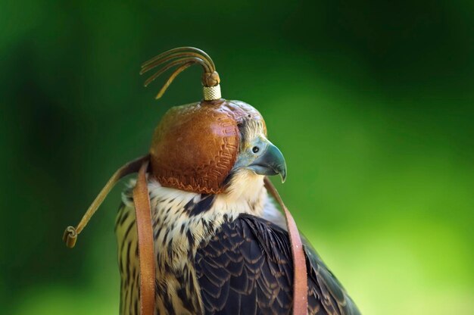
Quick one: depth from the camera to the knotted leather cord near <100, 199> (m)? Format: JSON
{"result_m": 0.403}
